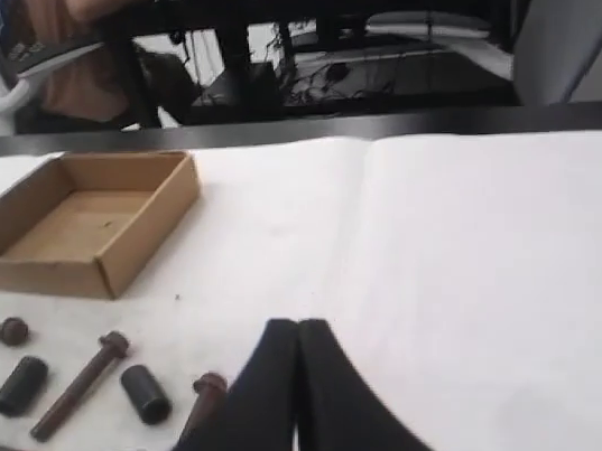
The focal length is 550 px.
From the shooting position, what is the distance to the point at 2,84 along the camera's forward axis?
153.6cm

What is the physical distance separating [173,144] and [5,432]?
0.369m

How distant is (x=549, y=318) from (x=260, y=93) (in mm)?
1769

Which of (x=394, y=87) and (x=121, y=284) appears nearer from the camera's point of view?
(x=121, y=284)

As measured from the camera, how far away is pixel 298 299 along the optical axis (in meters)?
0.371

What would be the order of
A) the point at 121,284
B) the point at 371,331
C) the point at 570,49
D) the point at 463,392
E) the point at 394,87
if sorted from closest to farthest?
the point at 463,392 < the point at 371,331 < the point at 121,284 < the point at 570,49 < the point at 394,87

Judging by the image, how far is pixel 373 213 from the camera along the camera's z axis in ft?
1.452

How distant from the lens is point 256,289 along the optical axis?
15.22 inches

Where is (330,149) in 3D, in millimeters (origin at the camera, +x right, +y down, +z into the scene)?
(29, -76, 546)

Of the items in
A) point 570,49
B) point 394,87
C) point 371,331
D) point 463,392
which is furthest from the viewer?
point 394,87

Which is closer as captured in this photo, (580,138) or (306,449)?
(306,449)

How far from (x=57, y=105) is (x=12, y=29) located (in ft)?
0.762

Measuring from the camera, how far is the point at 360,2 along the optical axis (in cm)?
125.7

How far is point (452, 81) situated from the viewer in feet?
7.424

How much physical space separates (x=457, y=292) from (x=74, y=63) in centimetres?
151.0

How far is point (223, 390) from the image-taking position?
0.314 m

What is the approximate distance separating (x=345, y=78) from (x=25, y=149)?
84.27 inches

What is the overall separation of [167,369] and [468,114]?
0.402 metres

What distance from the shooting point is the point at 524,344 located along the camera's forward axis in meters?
0.312

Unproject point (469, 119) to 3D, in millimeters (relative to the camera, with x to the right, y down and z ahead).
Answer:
(173, -110, 564)

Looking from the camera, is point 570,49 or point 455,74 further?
point 455,74

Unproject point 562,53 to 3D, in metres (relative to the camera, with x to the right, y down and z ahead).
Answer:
(0.375, -0.248, 0.790)

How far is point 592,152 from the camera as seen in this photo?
0.469 m
